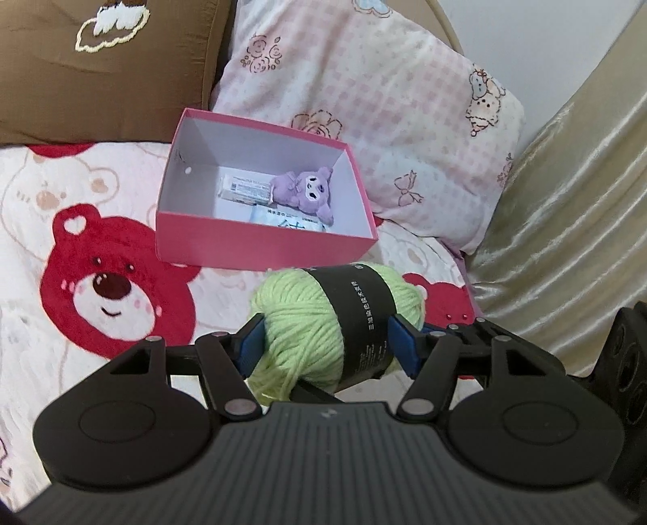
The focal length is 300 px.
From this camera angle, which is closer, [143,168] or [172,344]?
[172,344]

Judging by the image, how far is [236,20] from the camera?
1.321 ft

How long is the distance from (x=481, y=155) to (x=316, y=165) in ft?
1.13

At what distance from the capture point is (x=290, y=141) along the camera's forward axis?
19.01 inches

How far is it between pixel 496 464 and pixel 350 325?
0.10m

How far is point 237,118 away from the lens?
423mm

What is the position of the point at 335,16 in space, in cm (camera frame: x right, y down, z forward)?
(1.4, -37.7, 38.3)

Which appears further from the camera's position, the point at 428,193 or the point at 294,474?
the point at 428,193

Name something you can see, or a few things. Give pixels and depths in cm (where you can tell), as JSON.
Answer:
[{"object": "cream bed cover", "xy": [81, 201], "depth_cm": 34.2}, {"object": "purple plush", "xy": [303, 192], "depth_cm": 50.5}, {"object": "open pink box", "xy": [259, 246], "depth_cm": 37.1}, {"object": "small white carton", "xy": [244, 189], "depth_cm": 46.6}, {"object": "flat white packet", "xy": [287, 220]}, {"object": "black paper label", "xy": [359, 306], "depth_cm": 14.0}]

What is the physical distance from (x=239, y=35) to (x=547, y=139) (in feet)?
2.94

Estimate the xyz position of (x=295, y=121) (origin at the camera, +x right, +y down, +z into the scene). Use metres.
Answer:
(-0.054, -0.219, 0.485)

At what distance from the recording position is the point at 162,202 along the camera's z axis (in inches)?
13.10

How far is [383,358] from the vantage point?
0.15 meters

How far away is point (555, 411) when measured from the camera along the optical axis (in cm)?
4.7

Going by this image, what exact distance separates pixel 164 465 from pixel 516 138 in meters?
0.72

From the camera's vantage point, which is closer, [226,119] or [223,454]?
[223,454]

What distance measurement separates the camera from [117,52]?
0.32m

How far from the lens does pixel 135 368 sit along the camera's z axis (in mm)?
76
